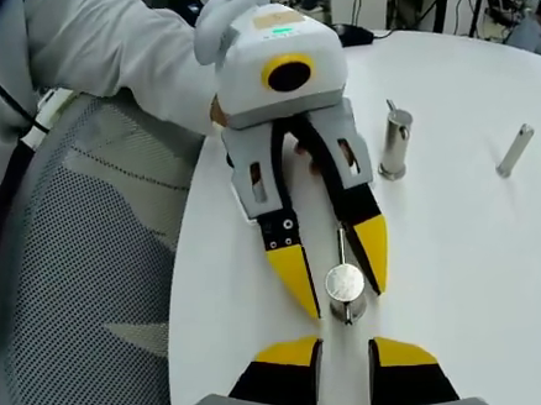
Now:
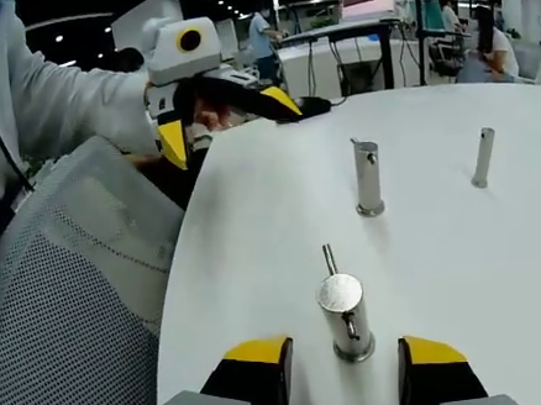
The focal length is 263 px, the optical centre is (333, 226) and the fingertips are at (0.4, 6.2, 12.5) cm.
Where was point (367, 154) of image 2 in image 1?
[399, 126]
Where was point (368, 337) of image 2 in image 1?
[361, 304]
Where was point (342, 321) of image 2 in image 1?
[341, 303]
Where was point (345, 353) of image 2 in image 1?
[338, 314]
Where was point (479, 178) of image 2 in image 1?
[505, 167]
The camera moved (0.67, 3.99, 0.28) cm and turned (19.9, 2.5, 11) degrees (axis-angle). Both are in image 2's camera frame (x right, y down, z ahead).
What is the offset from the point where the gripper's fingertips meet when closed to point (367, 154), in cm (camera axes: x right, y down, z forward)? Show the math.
Match in image 1: (399, 126)
Lens distortion: too large to triangulate
Estimated depth: about 19.3 cm
Right of the camera: about 2.5 cm
Down from the camera: about -5.5 cm
Offset = (right, down, depth) - fingertips = (2.5, -5.5, 19.3) - (0.4, 6.2, 12.5) = (2.1, -11.7, 6.8) cm
Would the fingertips close on that exact spot? no
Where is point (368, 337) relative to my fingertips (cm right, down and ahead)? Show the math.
Match in image 1: (361, 304)
Lens distortion: small
With the camera's turn undone = (361, 304) rotated by (-19.9, -2.5, -11) degrees = (380, 411)
Shift in y = 411 - 337 = 74 px
Pixels from centre = 411 - 226 = 185 px
Depth = (focal length * move down - pixels from centre * move ahead) / shift = (263 * 3.99 - 185 * 0.28) / 74 = (1049.37 - 51.8) / 74 = 997.57 / 74 = 13.5 cm
Right of the camera: about 1.9 cm
Down from the camera: about 6.1 cm
Offset = (right, down, depth) - fingertips = (1.9, 6.1, 13.5) - (0.4, 6.2, 12.5) = (1.5, -0.1, 1.0) cm
Would the fingertips close on that exact spot? maybe
